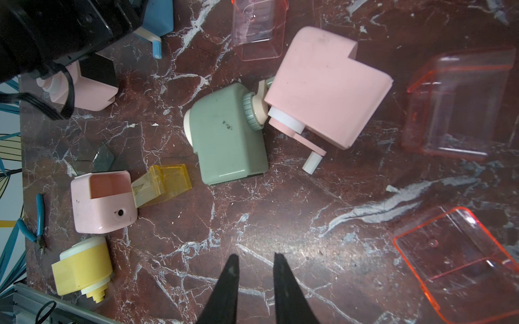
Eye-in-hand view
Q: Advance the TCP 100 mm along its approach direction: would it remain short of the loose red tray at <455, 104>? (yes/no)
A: No.
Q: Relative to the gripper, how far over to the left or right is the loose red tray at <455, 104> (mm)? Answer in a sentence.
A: My estimate is 117 mm right.
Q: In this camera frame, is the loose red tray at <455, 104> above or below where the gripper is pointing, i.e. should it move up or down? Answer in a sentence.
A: Move the hand up.
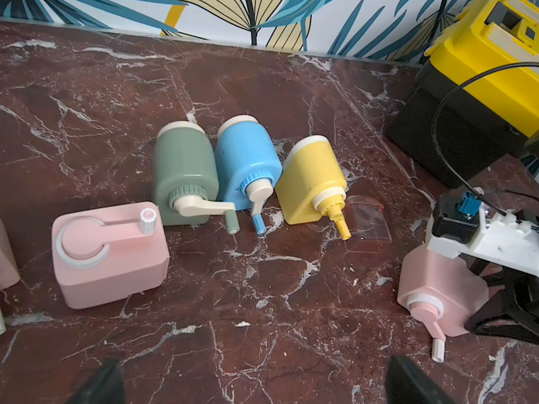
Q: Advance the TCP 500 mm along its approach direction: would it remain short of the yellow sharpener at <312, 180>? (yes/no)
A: No.
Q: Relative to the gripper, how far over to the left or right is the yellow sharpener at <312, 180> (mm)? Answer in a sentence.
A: My estimate is 57 mm right.
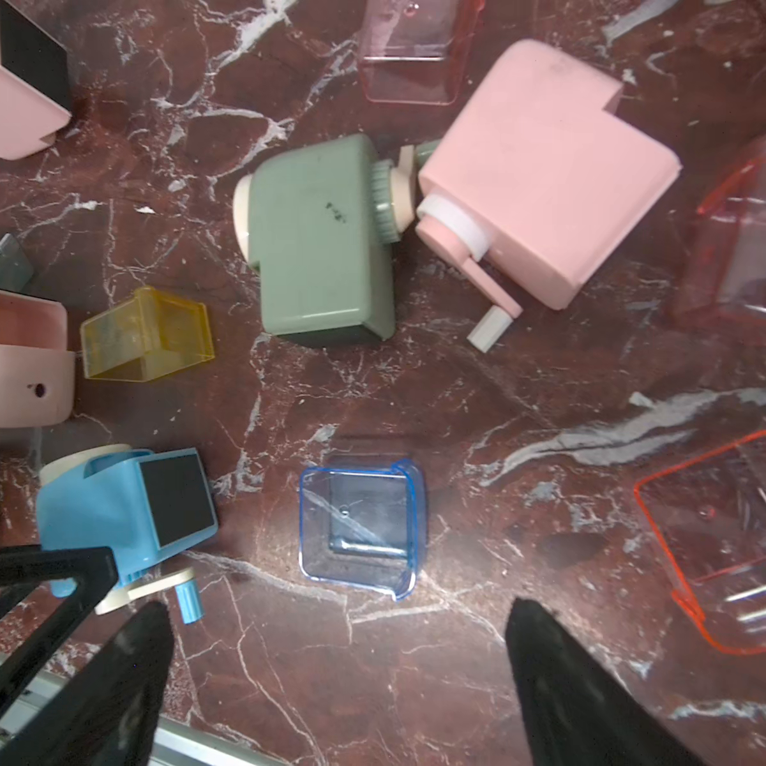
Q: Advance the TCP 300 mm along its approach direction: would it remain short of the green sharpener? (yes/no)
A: No.
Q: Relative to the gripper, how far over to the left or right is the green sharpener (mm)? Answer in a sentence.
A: My estimate is 9 mm left.
